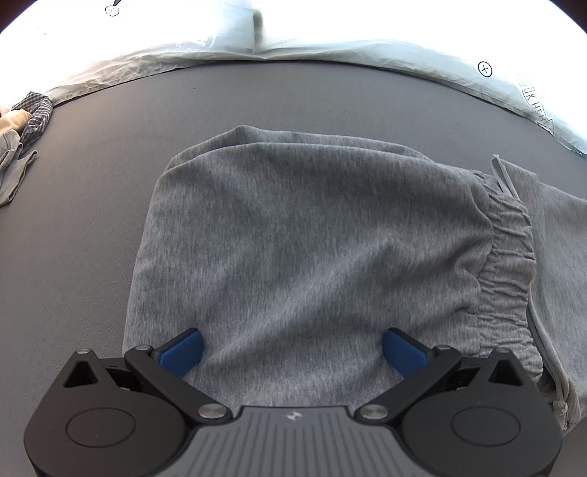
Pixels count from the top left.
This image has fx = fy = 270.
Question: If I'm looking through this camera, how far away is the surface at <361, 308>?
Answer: The distance between the lens and the surface at <361, 308> is 15.4 centimetres.

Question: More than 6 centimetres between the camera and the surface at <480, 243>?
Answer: yes

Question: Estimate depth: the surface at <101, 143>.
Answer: From the viewpoint of this photo, the surface at <101, 143> is 26.4 centimetres away.

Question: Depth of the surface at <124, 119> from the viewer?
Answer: The distance from the camera to the surface at <124, 119> is 28.6 centimetres.

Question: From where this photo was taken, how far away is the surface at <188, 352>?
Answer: The range from the camera to the surface at <188, 352> is 12.6 centimetres.

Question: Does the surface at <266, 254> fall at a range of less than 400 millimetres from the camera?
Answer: yes

